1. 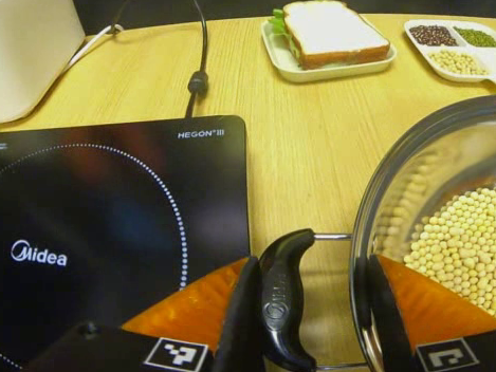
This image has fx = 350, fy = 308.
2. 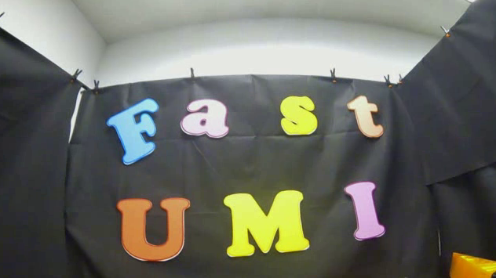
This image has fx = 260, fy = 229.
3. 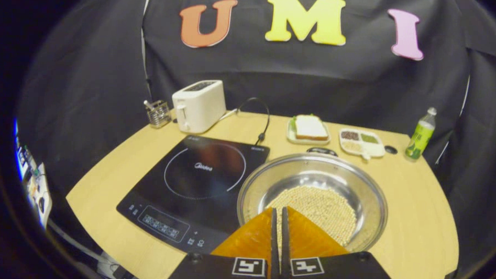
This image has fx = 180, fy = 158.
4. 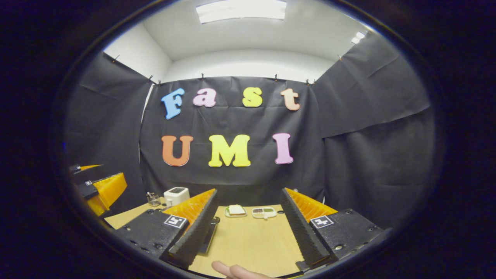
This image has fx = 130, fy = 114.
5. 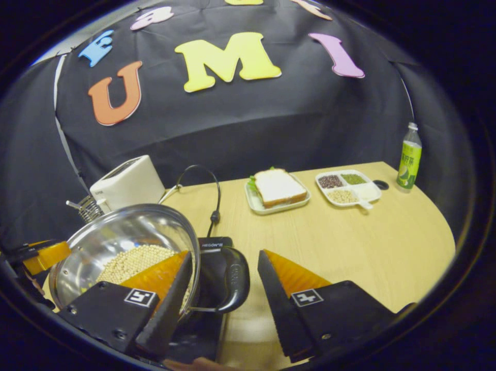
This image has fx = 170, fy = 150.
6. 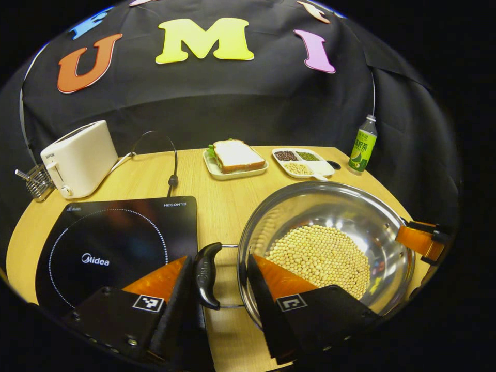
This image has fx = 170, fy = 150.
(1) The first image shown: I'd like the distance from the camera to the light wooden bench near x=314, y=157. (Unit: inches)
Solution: The light wooden bench near x=314, y=157 is at a depth of 10.1 inches.
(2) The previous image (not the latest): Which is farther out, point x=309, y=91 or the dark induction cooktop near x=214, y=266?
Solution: Out of point x=309, y=91 and the dark induction cooktop near x=214, y=266, the one further from the camera is point x=309, y=91.
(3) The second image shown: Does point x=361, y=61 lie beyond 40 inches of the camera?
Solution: Yes.
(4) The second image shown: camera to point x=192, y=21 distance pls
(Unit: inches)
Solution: The picture puts point x=192, y=21 at a depth of 91.4 inches.
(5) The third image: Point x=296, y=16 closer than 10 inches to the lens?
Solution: No.
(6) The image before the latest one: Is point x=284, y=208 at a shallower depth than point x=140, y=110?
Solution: Yes.
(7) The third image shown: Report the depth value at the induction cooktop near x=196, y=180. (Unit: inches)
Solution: The estimated depth of the induction cooktop near x=196, y=180 from the camera is 14.6 inches.
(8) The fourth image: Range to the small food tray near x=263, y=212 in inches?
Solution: The small food tray near x=263, y=212 sits 28.8 inches from the camera.
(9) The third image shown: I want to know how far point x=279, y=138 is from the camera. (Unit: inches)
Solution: The camera is separated from point x=279, y=138 by 23.9 inches.
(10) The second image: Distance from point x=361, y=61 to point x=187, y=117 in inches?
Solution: As the crow flies, point x=187, y=117 to point x=361, y=61 is 63.8 inches.
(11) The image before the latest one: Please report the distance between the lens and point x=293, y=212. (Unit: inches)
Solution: Relative to the camera, point x=293, y=212 sits at a depth of 14.6 inches.
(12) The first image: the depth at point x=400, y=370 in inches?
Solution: The z-distance from the camera to point x=400, y=370 is 2.8 inches.
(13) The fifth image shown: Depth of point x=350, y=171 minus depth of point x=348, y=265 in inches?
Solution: Along the depth axis, point x=350, y=171 lies beyond point x=348, y=265 by 9.4 inches.
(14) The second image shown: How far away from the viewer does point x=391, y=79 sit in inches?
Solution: The picture puts point x=391, y=79 at a depth of 58.7 inches.
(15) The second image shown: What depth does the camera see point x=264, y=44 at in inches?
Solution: The scene depth at point x=264, y=44 is 81.3 inches.
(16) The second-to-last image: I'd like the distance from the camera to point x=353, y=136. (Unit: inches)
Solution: The distance from the camera to point x=353, y=136 is 23.1 inches.
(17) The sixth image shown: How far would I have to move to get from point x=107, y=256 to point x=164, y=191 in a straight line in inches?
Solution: From point x=107, y=256 to point x=164, y=191 it is 7.8 inches.
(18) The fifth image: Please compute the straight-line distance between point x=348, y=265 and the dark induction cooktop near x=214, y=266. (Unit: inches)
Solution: The 3D distance between point x=348, y=265 and the dark induction cooktop near x=214, y=266 comes to 8.8 inches.
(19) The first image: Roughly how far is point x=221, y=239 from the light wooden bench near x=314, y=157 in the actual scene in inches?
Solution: The segment joining point x=221, y=239 and the light wooden bench near x=314, y=157 has a length of 4.6 inches.
